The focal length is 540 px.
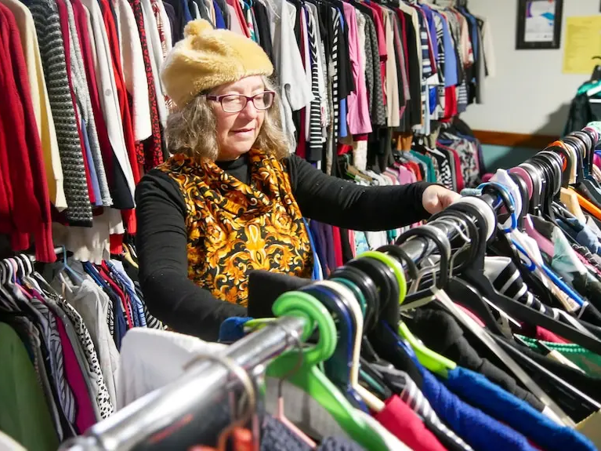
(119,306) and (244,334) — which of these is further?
(119,306)

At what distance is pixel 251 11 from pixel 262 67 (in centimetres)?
96

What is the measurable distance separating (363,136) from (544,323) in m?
1.92

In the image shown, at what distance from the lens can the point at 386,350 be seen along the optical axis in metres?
0.58

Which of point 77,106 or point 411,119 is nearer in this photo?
point 77,106

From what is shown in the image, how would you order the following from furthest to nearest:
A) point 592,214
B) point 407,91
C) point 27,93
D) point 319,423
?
point 407,91, point 27,93, point 592,214, point 319,423

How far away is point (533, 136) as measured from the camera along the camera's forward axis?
3.54 m

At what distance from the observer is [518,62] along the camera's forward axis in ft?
11.5

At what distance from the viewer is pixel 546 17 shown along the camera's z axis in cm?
334

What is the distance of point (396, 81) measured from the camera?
2586 mm

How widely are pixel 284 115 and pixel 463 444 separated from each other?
5.50 feet

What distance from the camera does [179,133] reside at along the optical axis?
1.15m

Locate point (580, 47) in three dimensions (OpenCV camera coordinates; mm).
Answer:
(1697, -1079, 3287)

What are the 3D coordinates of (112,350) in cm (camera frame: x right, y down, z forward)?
(-51, 34, 147)

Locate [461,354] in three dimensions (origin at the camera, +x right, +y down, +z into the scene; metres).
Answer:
(0.18, 0.14, 0.59)

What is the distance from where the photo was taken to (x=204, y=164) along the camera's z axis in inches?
44.4

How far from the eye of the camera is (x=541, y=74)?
3.45 metres

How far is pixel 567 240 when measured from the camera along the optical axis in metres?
0.93

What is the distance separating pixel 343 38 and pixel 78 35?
45.0 inches

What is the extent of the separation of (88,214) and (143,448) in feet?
4.07

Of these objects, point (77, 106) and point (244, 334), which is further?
point (77, 106)

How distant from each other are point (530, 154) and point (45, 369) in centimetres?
322

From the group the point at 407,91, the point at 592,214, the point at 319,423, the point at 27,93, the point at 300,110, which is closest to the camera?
the point at 319,423
